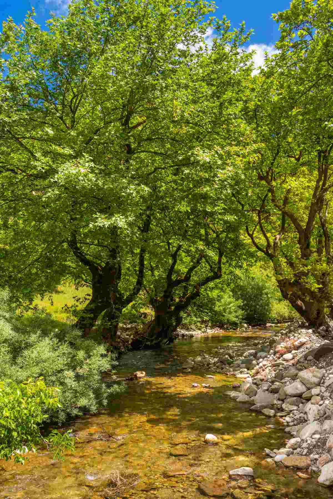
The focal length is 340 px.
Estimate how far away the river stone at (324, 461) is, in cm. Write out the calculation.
Opposite edges: (317, 465), (332, 455)
Real size ≈ 28.4 cm
Size in pixels = √((332 − 317)² + (465 − 455)²) = 18 px
Depth = focal length × real size / size in pixels = 340 × 28.4 / 18 = 536.4 cm
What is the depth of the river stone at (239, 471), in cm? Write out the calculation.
Opposite edges: (228, 472), (253, 472)
Real size ≈ 38.4 cm
Size in pixels = 253 − 228 = 25 px
Depth = focal length × real size / size in pixels = 340 × 38.4 / 25 = 522.2 cm
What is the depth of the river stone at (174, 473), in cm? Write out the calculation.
Opposite edges: (162, 473), (187, 472)
Real size ≈ 39.3 cm
Size in pixels = √((187 − 162)² + (473 − 472)²) = 25 px
Depth = focal length × real size / size in pixels = 340 × 39.3 / 25 = 534.5 cm
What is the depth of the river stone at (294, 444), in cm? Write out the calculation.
Opposite edges: (286, 443), (300, 443)
Real size ≈ 24.2 cm
Size in pixels = 300 − 286 = 14 px
Depth = focal length × real size / size in pixels = 340 × 24.2 / 14 = 587.7 cm
